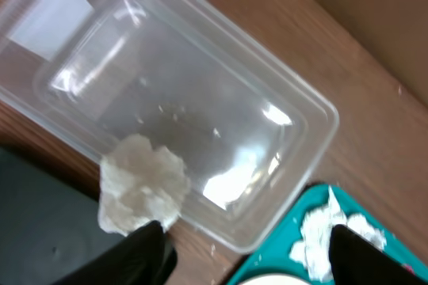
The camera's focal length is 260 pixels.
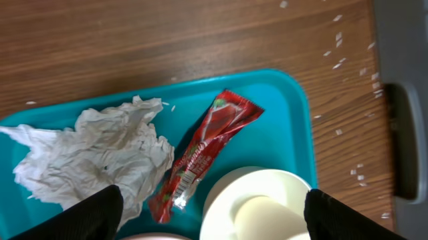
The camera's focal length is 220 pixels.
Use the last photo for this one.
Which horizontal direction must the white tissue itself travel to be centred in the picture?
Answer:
right
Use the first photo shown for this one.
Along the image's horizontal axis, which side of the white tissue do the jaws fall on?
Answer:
right
